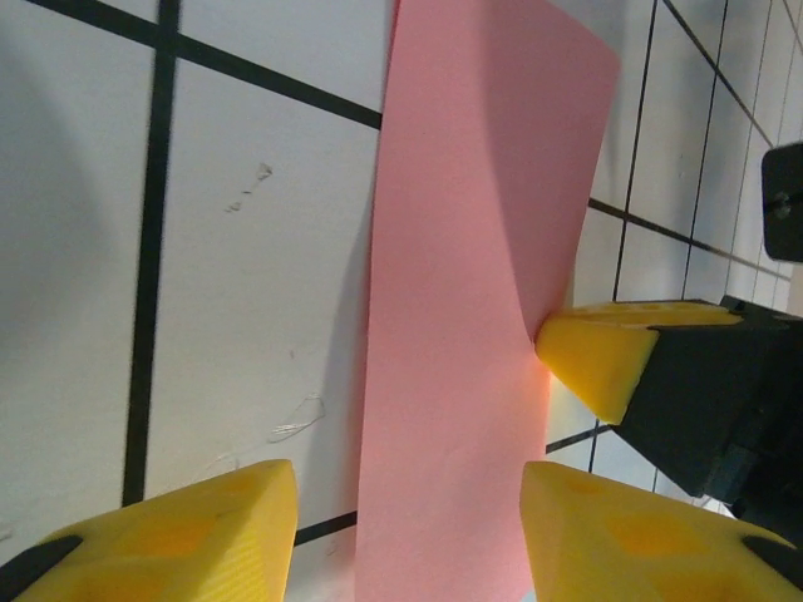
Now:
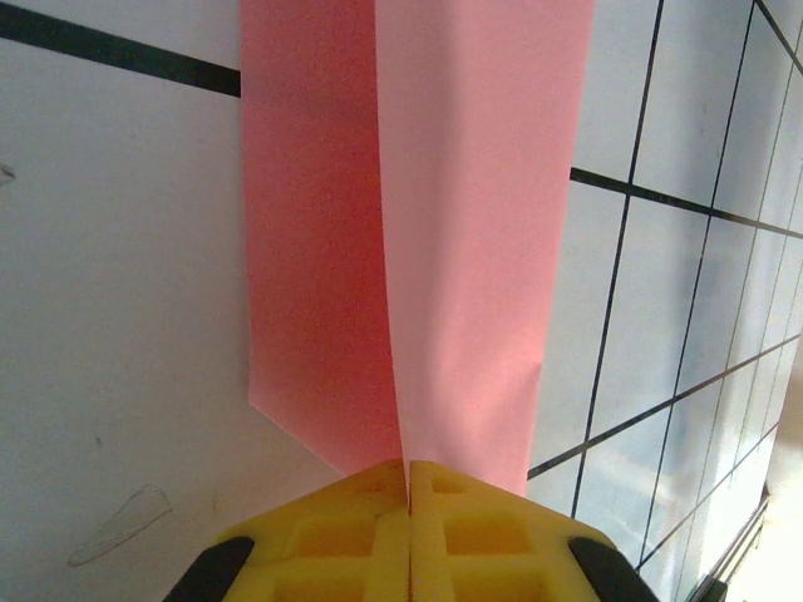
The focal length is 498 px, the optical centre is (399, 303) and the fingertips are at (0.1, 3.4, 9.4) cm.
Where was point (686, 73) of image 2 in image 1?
[666, 130]
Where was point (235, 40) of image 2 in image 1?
[379, 92]
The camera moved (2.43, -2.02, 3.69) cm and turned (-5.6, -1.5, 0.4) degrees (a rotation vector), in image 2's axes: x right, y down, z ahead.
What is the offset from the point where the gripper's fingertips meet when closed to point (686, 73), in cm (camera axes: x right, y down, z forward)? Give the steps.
Match in image 1: (666, 130)
Lens distortion: small
With the camera's turn undone = (666, 130) rotated by (5.6, 1.5, -0.4) degrees = (693, 68)
Disparity in x = 693 − 686 = 7 px, too small to triangulate
Depth by eye ≈ 19.4 cm
Right of the camera ≈ 11.4 cm
Down from the camera ≈ -9.1 cm
From the fingertips = (right, down, depth) − fingertips = (11.4, -9.1, 19.4) − (0.1, 3.4, 9.4) = (11.3, -12.5, 10.0) cm
Between the fingers? no
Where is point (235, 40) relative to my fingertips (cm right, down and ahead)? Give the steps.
Match in image 1: (379, 92)
Lens distortion: small
With the camera's turn undone = (379, 92) rotated by (5.6, 1.5, -0.4) degrees = (390, 32)
Disparity in x = 390 − 235 = 155 px
Pixels from centre = 390 − 399 = -9 px
Depth = (focal length × move right − pixels from centre × move ahead) / disparity = (498 × 2.43 − (-9) × 3.69) / 155 = (1210.14 − (-33.21)) / 155 = 1243.35 / 155 = 8.0 cm
Right of the camera = (x − centre x) × depth / focal length = (235 − 399) × 8.0 / 498 = -2.6 cm
Down from the camera = (y − centre y) × depth / focal length = (40 − 303) × 8.0 / 498 = -4.2 cm
From the fingertips = (right, down, depth) − fingertips = (-2.6, -4.2, 8.0) − (0.1, 3.4, 9.4) = (-2.7, -7.6, -1.4) cm
Between the fingers? no
